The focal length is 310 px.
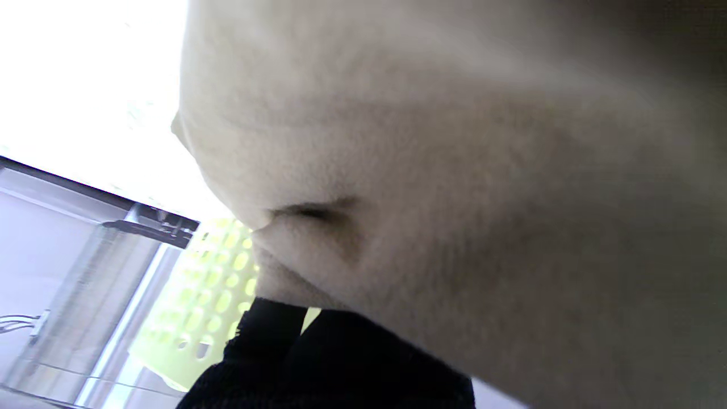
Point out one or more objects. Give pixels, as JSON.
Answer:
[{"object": "basket", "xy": [199, 295]}]

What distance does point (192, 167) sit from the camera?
0.31 metres

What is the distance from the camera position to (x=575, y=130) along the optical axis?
69 mm

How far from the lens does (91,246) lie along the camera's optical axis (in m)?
0.45

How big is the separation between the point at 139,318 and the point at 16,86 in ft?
1.08

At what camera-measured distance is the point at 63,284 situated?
427mm

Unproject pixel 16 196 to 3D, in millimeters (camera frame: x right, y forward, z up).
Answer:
(-479, 431, 18)

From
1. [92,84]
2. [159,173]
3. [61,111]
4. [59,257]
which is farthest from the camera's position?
[59,257]

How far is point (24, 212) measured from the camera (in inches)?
16.98

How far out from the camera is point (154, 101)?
0.23m

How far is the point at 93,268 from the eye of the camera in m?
0.45

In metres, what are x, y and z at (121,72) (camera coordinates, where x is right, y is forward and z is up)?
(-0.157, 0.207, 0.092)

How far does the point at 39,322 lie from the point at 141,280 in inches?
4.87

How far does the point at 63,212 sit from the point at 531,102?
601 mm

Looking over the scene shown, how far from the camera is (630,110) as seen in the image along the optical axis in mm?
66

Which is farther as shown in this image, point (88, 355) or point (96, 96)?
point (88, 355)

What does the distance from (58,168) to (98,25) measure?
0.37 meters

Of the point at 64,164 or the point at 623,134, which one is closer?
the point at 623,134
